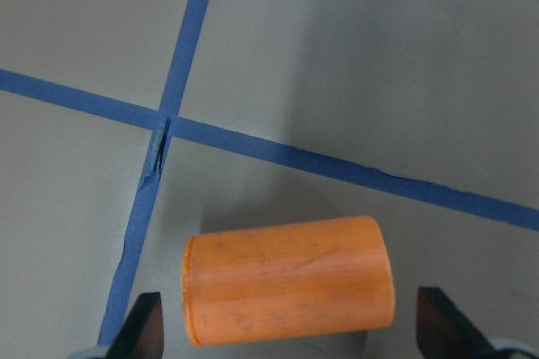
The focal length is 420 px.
tip-to-orange cylinder offset (millimeters; count right and down and forward as positive):
(+9, -8, +2)
